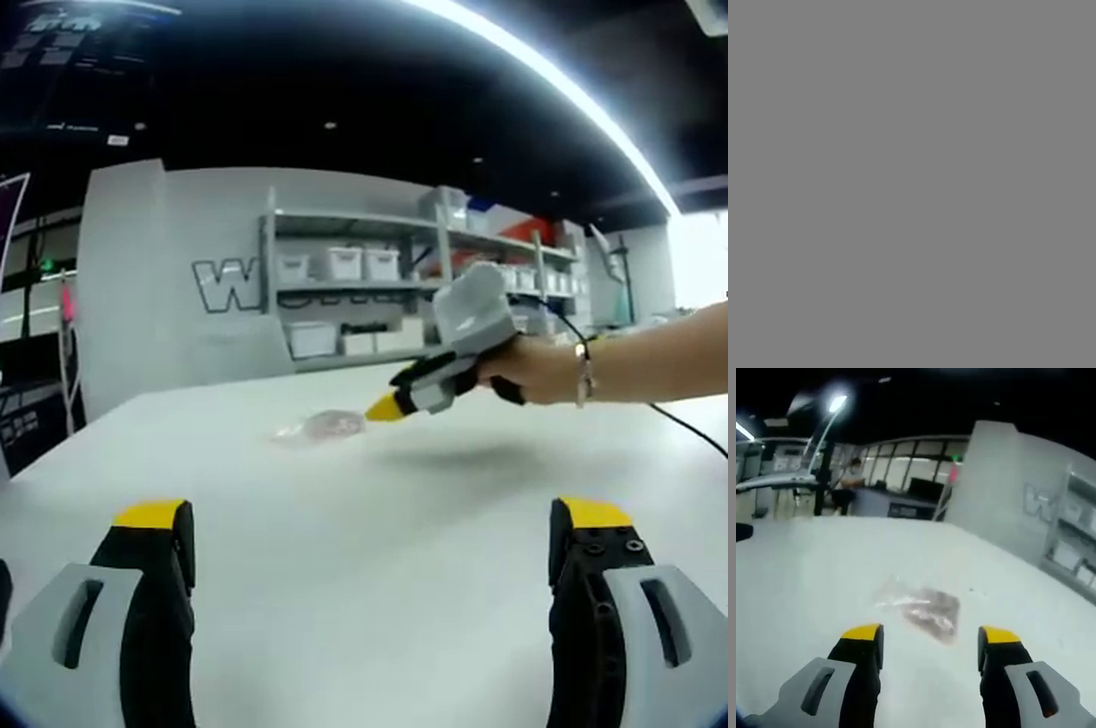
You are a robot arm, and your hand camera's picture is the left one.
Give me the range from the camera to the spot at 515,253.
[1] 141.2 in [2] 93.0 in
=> 1
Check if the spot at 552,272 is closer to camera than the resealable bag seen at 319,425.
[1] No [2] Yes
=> 1
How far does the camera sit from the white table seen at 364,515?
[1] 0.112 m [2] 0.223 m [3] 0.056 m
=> 2
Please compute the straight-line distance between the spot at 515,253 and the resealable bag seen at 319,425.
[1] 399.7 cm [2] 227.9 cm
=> 1
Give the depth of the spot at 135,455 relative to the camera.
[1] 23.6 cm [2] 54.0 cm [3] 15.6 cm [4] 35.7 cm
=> 4
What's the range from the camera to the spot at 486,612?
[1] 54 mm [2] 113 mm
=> 2
